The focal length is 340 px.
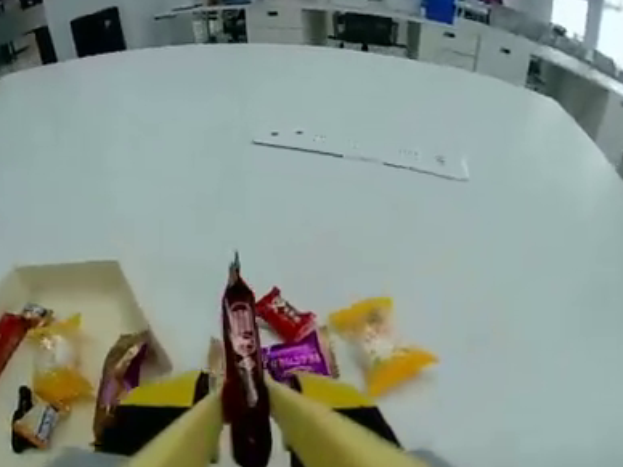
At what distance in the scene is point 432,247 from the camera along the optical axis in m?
0.31

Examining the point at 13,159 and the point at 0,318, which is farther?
the point at 13,159

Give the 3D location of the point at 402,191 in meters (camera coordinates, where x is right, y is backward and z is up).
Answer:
(0.104, -0.371, 0.046)

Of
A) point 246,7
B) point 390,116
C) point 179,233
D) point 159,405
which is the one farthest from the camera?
point 246,7

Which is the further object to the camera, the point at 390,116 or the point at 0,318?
the point at 390,116

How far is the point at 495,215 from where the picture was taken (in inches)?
13.90

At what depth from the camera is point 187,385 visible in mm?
89

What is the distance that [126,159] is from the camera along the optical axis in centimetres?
39.7

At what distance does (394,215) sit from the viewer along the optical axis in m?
0.34

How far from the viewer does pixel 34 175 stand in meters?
0.37

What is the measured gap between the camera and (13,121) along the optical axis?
0.53 m

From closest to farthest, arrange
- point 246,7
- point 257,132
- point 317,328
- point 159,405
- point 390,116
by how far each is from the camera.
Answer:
point 159,405
point 317,328
point 257,132
point 390,116
point 246,7

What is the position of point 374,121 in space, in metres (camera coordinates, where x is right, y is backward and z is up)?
(0.103, -0.498, 0.172)

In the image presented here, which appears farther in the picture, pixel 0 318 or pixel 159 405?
pixel 0 318

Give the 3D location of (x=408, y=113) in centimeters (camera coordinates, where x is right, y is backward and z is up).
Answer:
(17.2, -53.4, 20.1)

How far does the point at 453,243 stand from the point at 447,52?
1.99 metres

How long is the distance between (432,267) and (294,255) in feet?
0.42

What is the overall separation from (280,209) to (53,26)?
3305 millimetres

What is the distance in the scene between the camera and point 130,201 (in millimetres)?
333

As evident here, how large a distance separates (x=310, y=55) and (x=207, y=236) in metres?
0.67

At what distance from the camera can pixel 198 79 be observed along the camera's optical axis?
632 millimetres

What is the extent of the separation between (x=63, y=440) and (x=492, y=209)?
0.47 m

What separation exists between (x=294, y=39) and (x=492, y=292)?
7.049ft
